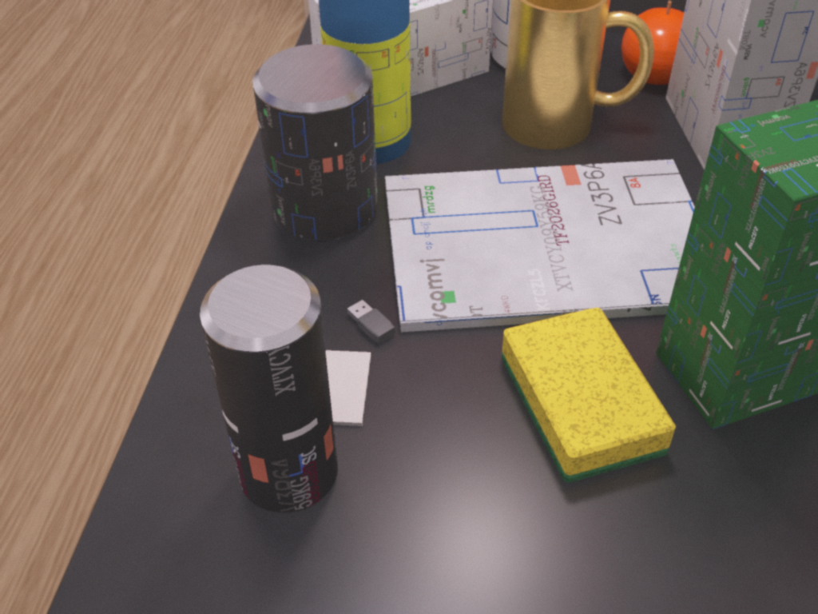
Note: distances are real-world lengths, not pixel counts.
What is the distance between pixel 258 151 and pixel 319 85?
0.491ft

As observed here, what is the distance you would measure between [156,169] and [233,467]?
1537 millimetres

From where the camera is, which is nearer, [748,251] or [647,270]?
[748,251]

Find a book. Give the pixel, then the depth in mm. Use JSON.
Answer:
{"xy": [536, 243], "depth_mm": 633}

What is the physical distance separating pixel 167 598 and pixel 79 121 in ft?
5.882

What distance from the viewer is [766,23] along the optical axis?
61.4 centimetres

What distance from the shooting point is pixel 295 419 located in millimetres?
446

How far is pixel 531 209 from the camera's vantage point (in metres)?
0.657

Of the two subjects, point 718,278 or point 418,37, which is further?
point 418,37

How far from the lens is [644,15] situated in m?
0.753

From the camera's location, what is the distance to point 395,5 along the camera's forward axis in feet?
2.068

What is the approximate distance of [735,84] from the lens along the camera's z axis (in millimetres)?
645

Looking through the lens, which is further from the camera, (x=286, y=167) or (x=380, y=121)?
(x=380, y=121)

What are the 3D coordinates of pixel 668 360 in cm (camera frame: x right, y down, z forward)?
(15.2, 3.2, 56.4)

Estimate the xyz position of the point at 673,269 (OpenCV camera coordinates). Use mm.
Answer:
(169, -24, 615)

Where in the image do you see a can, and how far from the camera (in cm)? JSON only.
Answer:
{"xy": [318, 141], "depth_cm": 58.6}

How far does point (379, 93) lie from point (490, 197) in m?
0.106

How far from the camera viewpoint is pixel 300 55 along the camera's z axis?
608 millimetres

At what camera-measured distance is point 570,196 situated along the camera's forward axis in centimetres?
66.7
